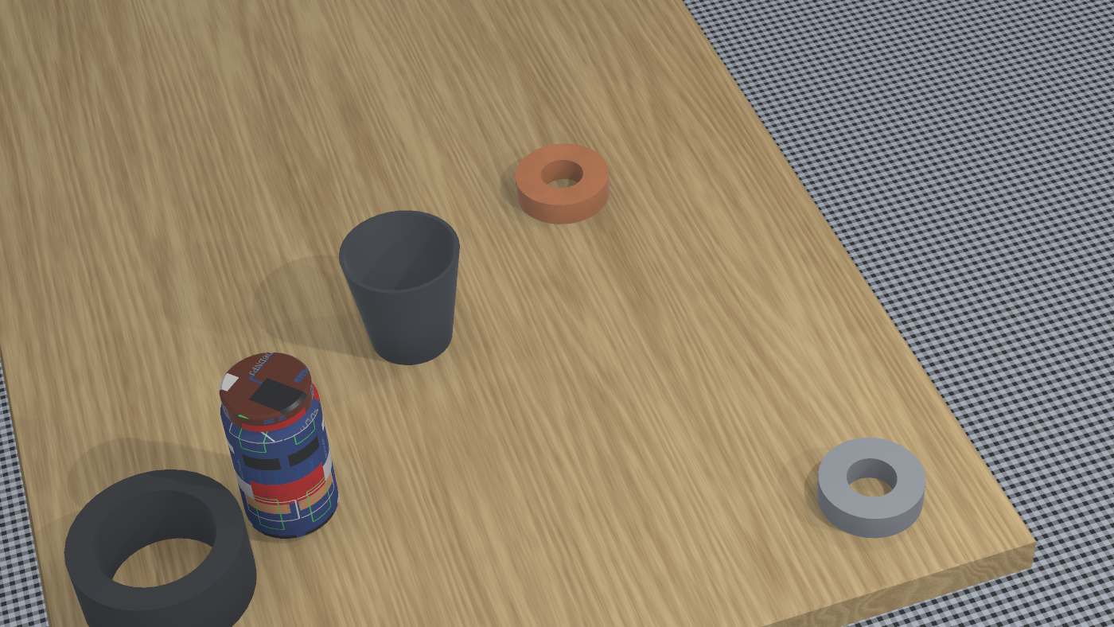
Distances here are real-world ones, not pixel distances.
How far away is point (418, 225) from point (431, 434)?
5.82 inches

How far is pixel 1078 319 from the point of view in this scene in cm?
260.1

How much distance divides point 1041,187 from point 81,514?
1868 millimetres

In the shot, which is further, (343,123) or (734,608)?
(343,123)

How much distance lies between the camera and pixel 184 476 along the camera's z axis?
49.02 inches

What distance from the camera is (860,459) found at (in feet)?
4.147

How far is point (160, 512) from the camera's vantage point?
4.108ft

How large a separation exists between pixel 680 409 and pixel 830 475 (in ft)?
0.401

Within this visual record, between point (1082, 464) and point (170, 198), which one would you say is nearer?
point (170, 198)

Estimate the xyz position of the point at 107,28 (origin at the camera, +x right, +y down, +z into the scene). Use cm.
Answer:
(-38.1, -24.1, 167.1)

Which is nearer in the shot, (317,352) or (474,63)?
(317,352)

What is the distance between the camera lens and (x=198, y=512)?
1.244 m

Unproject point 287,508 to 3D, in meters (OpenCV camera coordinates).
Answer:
(-0.169, 0.122, 1.238)

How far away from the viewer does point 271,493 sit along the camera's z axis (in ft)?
4.028

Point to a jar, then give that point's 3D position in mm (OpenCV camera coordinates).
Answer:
(278, 445), at (-169, 80, 1197)

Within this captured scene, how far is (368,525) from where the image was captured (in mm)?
1271

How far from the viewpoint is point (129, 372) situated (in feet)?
4.527

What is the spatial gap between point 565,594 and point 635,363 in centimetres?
20.2
